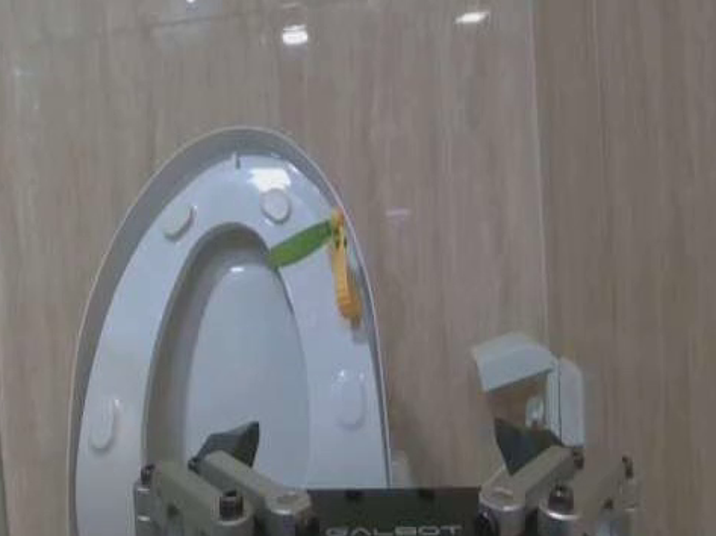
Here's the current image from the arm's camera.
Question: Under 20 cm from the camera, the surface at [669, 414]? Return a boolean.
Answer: False

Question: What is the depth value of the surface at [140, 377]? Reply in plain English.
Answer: It's about 59.7 cm away.

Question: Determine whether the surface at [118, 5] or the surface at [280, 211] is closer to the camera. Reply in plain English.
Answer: The nearer one is the surface at [280, 211].

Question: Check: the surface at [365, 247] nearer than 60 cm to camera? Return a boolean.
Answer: False

